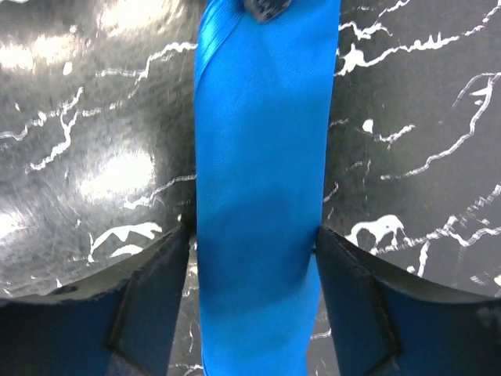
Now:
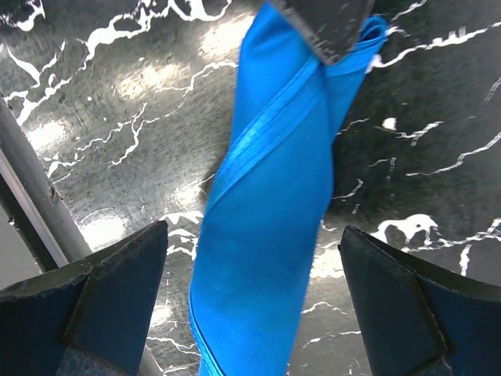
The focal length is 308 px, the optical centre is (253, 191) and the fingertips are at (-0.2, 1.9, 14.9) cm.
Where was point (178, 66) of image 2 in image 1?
[126, 43]
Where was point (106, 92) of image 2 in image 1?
[18, 71]
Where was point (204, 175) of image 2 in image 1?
[162, 182]
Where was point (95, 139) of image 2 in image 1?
[2, 136]
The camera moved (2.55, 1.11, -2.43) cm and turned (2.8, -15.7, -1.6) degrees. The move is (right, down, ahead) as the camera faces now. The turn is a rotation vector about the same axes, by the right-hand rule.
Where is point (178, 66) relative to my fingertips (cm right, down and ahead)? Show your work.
In image 1: (126, 43)
Lens distortion: small
With the camera's turn undone = (126, 43) rotated by (-2.8, 15.7, 1.6) degrees = (222, 68)
Shift in x = 222 - 178 = 44 px
Pixels from centre = 222 - 253 = -31 px
Depth = (focal length * move right - pixels from centre * move ahead) / shift = (308 * 2.55 - (-31) * (-2.43)) / 44 = (785.4 - 75.33) / 44 = 710.07 / 44 = 16.1 cm
Right of the camera = (x - centre x) * depth / focal length = (178 - 253) * 16.1 / 308 = -3.9 cm
Down from the camera = (y - centre y) * depth / focal length = (66 - 191) * 16.1 / 308 = -6.5 cm
Offset = (right, down, depth) - fingertips = (-3.9, -6.5, 16.1) - (-0.2, 1.9, 14.9) = (-3.7, -8.4, 1.2) cm
Between the fingers? no
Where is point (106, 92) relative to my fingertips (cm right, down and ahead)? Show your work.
In image 1: (18, 71)
Lens distortion: small
With the camera's turn undone = (18, 71) rotated by (-2.8, 15.7, 1.6) degrees = (136, 99)
Shift in x = 136 - 106 = 30 px
Pixels from centre = 136 - 253 = -117 px
Depth = (focal length * move right - pixels from centre * move ahead) / shift = (308 * 2.55 - (-117) * (-2.43)) / 30 = (785.4 - 284.31) / 30 = 501.09 / 30 = 16.7 cm
Right of the camera = (x - centre x) * depth / focal length = (106 - 253) * 16.7 / 308 = -8.0 cm
Down from the camera = (y - centre y) * depth / focal length = (92 - 191) * 16.7 / 308 = -5.4 cm
Offset = (right, down, depth) - fingertips = (-8.0, -5.4, 16.7) - (-0.2, 1.9, 14.9) = (-7.8, -7.3, 1.8) cm
Between the fingers? no
